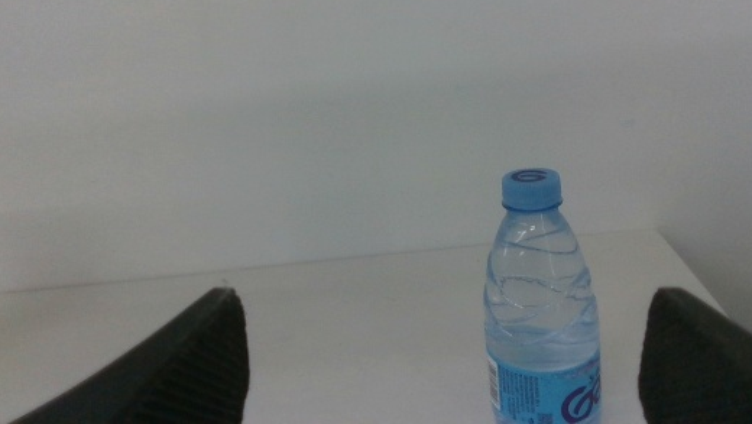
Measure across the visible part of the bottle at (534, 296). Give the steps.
Physical size ≈ 6.1 cm
Endpoints: (483, 299), (593, 294)
Apparent size = √((593 - 483)² + (299 - 294)²) = 110 px
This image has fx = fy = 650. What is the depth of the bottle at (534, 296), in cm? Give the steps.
Distance = focal length · physical size / apparent size = 650 · 6.1 / 110 = 36.0 cm
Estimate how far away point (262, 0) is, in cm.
59.2
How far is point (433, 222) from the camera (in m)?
0.66
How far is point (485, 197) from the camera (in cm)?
65.3
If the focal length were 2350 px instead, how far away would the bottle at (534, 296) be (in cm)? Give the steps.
Distance = focal length · physical size / apparent size = 2350 · 6.1 / 110 = 130.3 cm
